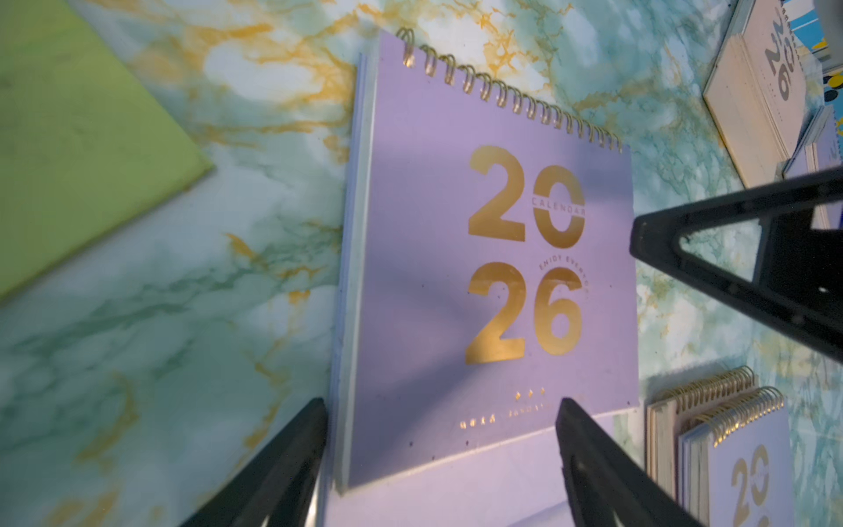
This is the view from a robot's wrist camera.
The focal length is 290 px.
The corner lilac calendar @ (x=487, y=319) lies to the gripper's right.
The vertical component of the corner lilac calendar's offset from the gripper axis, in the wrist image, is 1.1 cm up.
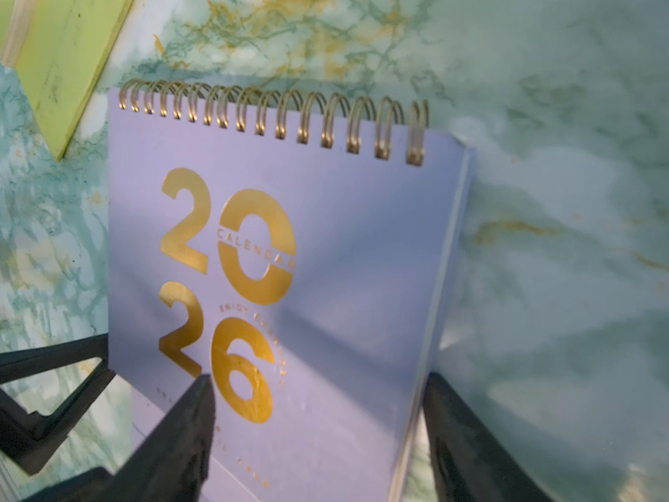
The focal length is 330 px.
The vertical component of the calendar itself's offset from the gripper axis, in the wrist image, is 4.1 cm up.
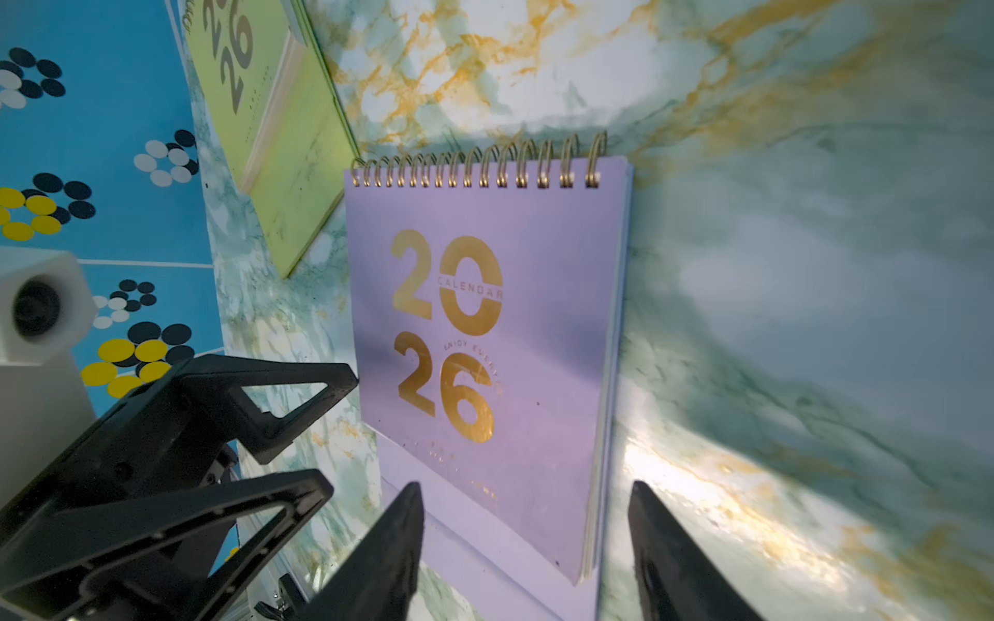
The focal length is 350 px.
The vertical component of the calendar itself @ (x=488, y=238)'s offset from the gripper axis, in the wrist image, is 5.1 cm up.
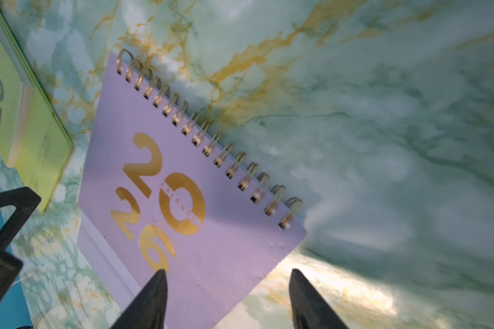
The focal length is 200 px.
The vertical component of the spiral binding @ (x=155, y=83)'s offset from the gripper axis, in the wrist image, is 7.5 cm up.
